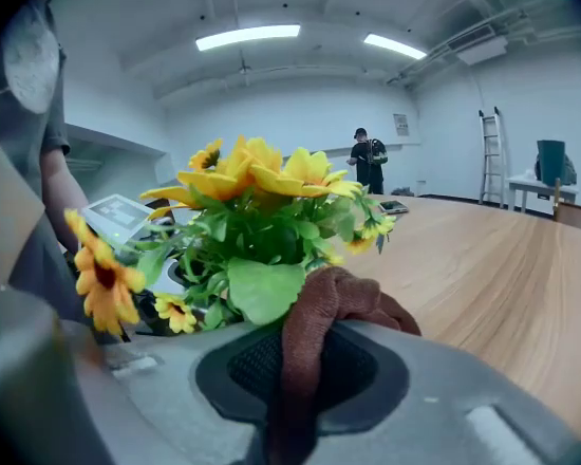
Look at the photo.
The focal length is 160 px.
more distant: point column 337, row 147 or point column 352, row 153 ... Point column 337, row 147
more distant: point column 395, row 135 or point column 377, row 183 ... Point column 395, row 135
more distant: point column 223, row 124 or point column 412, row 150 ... Point column 412, row 150
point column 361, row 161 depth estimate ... 2.48 m
